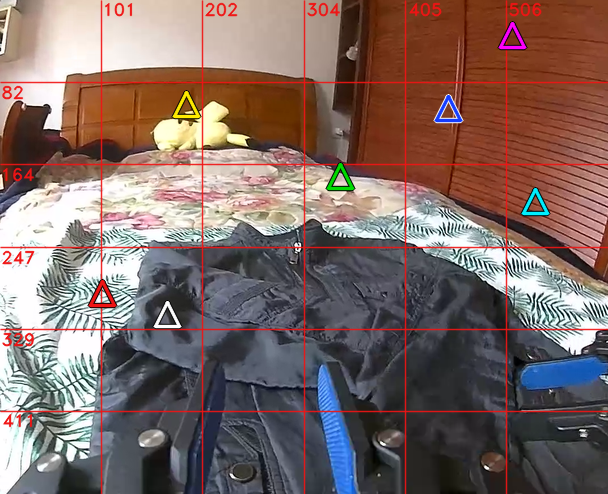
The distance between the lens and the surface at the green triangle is 138.1 cm.
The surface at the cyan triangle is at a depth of 91.1 cm.
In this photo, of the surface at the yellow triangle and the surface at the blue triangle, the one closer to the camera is the surface at the blue triangle.
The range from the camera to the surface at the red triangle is 40.6 cm.
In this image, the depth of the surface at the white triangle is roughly 33.7 cm.
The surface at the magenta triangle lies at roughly 86.5 cm from the camera.
